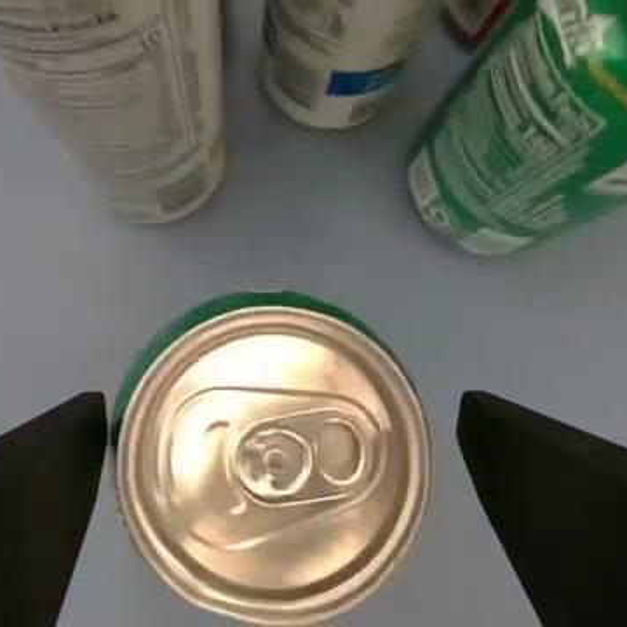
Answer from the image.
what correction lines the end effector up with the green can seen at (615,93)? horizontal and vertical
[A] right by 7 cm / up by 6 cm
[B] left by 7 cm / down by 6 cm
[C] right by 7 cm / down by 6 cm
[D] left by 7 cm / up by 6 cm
A
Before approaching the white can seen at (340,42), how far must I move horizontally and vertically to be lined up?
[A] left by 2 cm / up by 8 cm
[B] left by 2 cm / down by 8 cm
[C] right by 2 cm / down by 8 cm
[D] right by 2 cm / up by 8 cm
D
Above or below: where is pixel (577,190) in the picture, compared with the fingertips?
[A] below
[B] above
B
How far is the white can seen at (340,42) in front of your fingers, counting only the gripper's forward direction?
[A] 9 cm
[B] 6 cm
A
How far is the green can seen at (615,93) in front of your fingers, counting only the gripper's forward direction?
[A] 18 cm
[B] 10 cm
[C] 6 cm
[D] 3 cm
D
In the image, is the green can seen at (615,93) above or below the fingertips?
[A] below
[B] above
B
